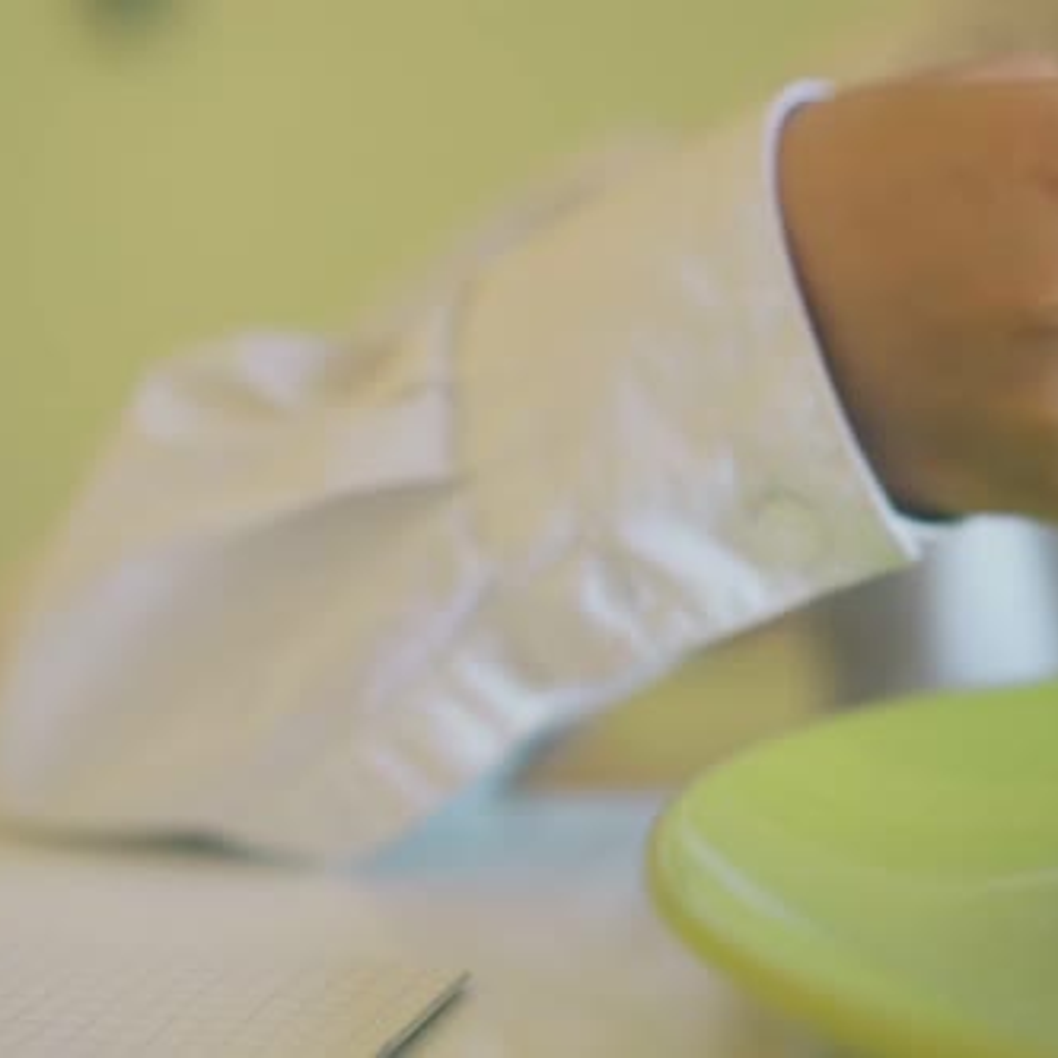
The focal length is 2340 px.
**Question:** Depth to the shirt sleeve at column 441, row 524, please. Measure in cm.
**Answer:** The camera is 42.7 cm from the shirt sleeve at column 441, row 524.

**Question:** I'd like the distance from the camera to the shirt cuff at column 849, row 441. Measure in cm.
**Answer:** 39.5 cm from the camera.

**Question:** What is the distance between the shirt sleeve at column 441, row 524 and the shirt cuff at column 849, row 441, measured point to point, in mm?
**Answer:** I get 80 mm.

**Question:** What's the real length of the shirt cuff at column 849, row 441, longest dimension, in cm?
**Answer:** It's about 8.0 cm long.

